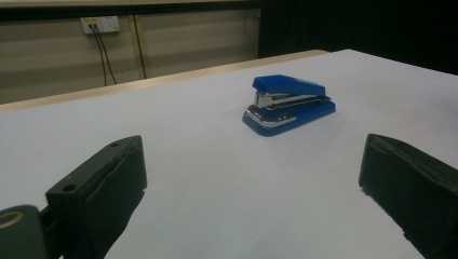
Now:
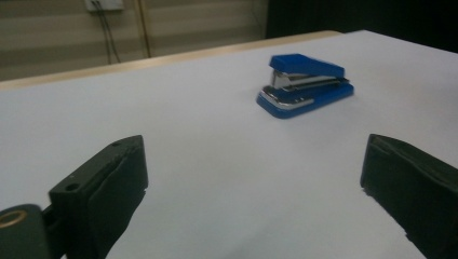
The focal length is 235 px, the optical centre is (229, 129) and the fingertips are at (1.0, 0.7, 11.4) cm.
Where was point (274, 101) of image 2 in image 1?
[259, 120]
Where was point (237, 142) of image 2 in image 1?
[222, 160]
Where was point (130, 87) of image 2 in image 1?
[123, 109]
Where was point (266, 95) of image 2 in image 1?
[251, 114]
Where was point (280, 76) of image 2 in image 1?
[262, 96]
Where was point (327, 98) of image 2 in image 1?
[309, 116]
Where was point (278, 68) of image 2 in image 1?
[261, 89]
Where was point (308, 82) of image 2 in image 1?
[290, 101]
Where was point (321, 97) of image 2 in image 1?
[303, 115]
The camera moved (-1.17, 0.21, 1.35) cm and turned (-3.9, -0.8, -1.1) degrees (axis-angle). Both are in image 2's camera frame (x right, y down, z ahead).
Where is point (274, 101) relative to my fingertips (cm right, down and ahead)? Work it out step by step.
Match in image 1: (259, 120)
Lens distortion: small, but the parallax is too slight for a reliable depth
Estimated depth ≈ 27.0 cm
Right of the camera = (x − centre x) × depth / focal length = (274 − 229) × 27.0 / 235 = 5.2 cm
Down from the camera = (y − centre y) × depth / focal length = (101 − 129) × 27.0 / 235 = -3.2 cm
From the fingertips = (right, down, depth) − fingertips = (5.2, -3.2, 27.0) − (1.0, 0.7, 11.4) = (4.2, -3.9, 15.6) cm
Is that point where the fingertips would close? no
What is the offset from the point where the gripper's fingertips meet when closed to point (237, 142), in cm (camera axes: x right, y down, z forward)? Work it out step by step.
Match in image 1: (222, 160)
Lens distortion: small
Without the rotation = (222, 160) rotated by (3.9, 0.8, 1.1) degrees = (225, 144)
Parallax in x = 225 − 237 = -12 px
Pixels from centre = 225 − 229 = -4 px
Depth = (focal length × move right − pixels from centre × move ahead) / parallax = (235 × (-1.17) − (-4) × 1.35) / (-12) = (-274.95 − (-5.4)) / (-12) = -269.55 / (-12) = 22.5 cm
Right of the camera = (x − centre x) × depth / focal length = (237 − 229) × 22.5 / 235 = 0.8 cm
Down from the camera = (y − centre y) × depth / focal length = (142 − 129) × 22.5 / 235 = 1.2 cm
From the fingertips = (right, down, depth) − fingertips = (0.8, 1.2, 22.5) − (1.0, 0.7, 11.4) = (-0.2, 0.5, 11.1) cm
Is that point where the fingertips would close? no
